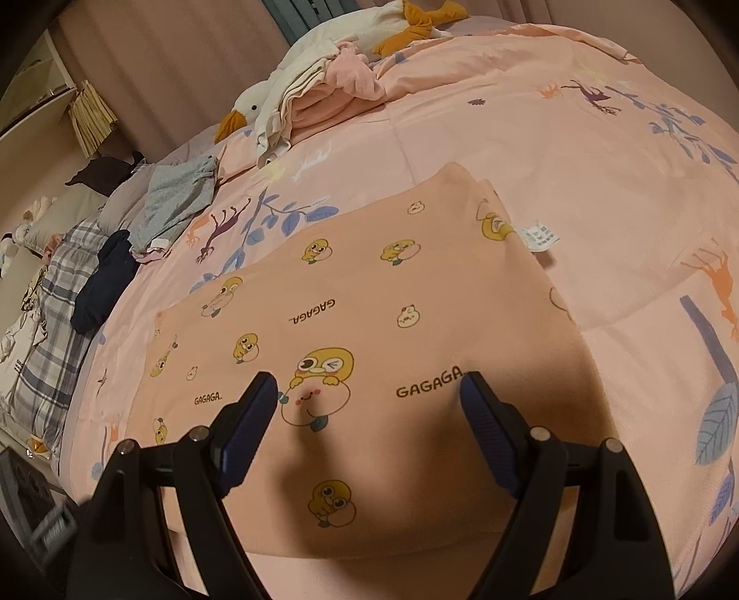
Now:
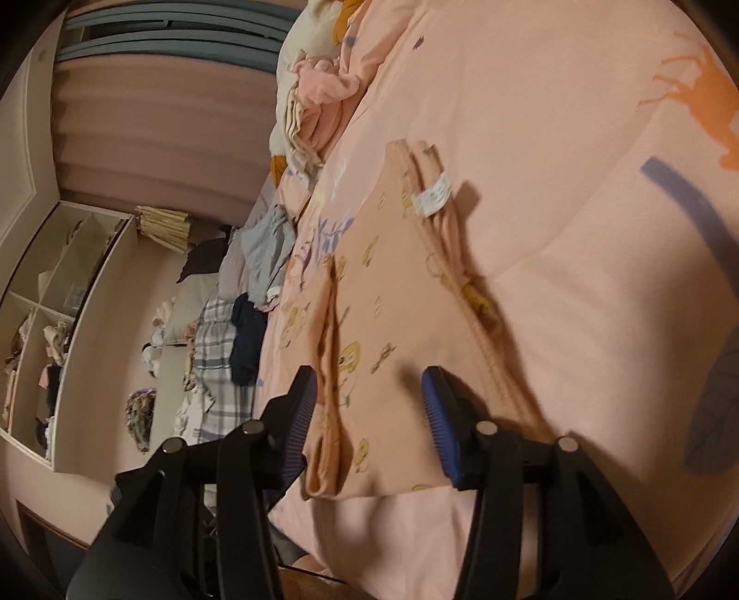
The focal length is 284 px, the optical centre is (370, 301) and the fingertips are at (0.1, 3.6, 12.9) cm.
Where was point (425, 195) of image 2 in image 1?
[521, 231]
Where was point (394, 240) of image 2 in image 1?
[454, 254]
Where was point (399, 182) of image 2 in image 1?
[473, 204]
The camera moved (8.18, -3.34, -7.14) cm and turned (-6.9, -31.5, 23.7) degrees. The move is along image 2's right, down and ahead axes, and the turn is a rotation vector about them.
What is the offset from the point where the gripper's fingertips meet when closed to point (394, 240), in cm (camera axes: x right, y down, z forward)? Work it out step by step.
In image 1: (454, 254)
Lens distortion: small
Corrected for the turn = (454, 254) rotated by (6.9, 31.5, -23.7) degrees = (634, 106)
Shift in x = 634 - 394 = 240 px
Pixels from centre = 634 - 370 = 264 px
Depth = (focal length * move right - pixels from centre * move ahead) / shift = (284 * 8.18 - 264 * (-7.14)) / 240 = (2323.12 - (-1884.96)) / 240 = 4208.08 / 240 = 17.5 cm
Right of the camera = (x - centre x) * depth / focal length = (394 - 370) * 17.5 / 284 = 1.5 cm
Down from the camera = (y - centre y) * depth / focal length = (240 - 301) * 17.5 / 284 = -3.8 cm
From the fingertips = (right, down, depth) - fingertips = (1.5, -3.8, 17.5) - (0.1, 3.6, 12.9) = (1.4, -7.4, 4.6) cm
Would closing now pinch that exact spot? no
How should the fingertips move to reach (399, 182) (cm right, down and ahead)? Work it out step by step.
In image 1: (473, 204)
Lens distortion: small
Corrected for the turn = (473, 204) rotated by (6.9, 31.5, -23.7) degrees = (639, 16)
Shift in x = 639 - 399 = 240 px
Pixels from centre = 639 - 370 = 269 px
Depth = (focal length * move right - pixels from centre * move ahead) / shift = (284 * 8.18 - 269 * (-7.14)) / 240 = (2323.12 - (-1920.66)) / 240 = 4243.78 / 240 = 17.7 cm
Right of the camera: about 1.9 cm
Down from the camera: about -7.9 cm
From the fingertips = (right, down, depth) - fingertips = (1.9, -7.9, 17.7) - (0.1, 3.6, 12.9) = (1.8, -11.5, 4.8) cm
Would closing now pinch that exact spot? no
